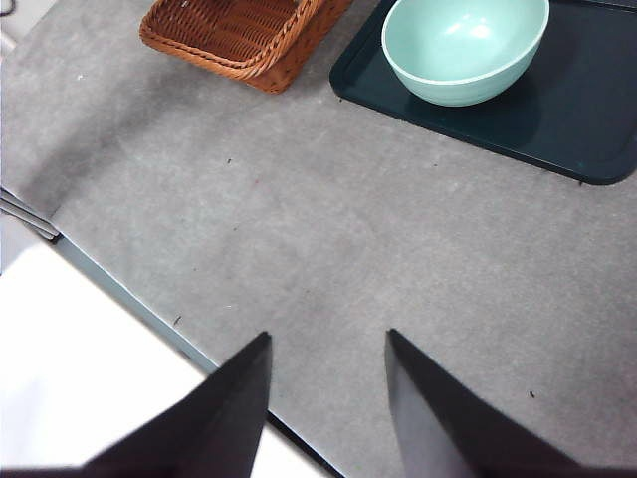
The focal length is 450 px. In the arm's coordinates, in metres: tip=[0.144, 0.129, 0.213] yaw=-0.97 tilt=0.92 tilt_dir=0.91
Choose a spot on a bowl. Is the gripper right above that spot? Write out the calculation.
Bowl: pixel (463, 46)
Going straight down, the gripper lands at: (438, 423)
Error right in the picture ~ 0.056 m
Error up in the picture ~ 0.297 m
Picture right, in the arm's axes = (cos(yaw), sin(yaw)) = (cos(-0.97), sin(-0.97)) = (0.565, -0.825)
Picture up, in the arm's axes = (-sin(yaw), cos(yaw)) = (0.825, 0.565)
Move = error right * picture right + error up * picture up = 0.056 * (0.565, -0.825) + 0.297 * (0.825, 0.565) = (0.277, 0.122) m
Goal = tip + move = (0.144, 0.129) + (0.277, 0.122) = (0.421, 0.251) m
Length of the move = sqrt(0.277**2 + 0.122**2) = 0.303 m
Lined up (within 0.02 m)? 0.303 >= 0.02, so no
